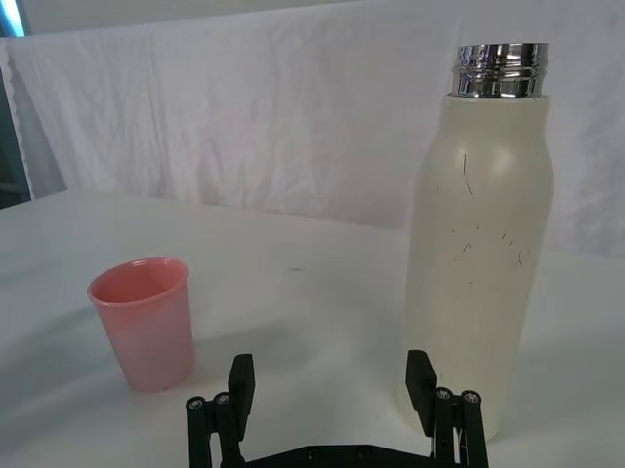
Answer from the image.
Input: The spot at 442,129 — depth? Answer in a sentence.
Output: The spot at 442,129 is at a depth of 0.191 metres.
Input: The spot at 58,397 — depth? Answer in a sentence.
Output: The spot at 58,397 is at a depth of 0.290 metres.
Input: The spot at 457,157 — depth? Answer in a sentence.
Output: The spot at 457,157 is at a depth of 0.179 metres.
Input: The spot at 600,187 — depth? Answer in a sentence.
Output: The spot at 600,187 is at a depth of 0.491 metres.
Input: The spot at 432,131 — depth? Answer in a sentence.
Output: The spot at 432,131 is at a depth of 0.545 metres.
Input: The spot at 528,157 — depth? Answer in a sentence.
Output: The spot at 528,157 is at a depth of 0.169 metres.
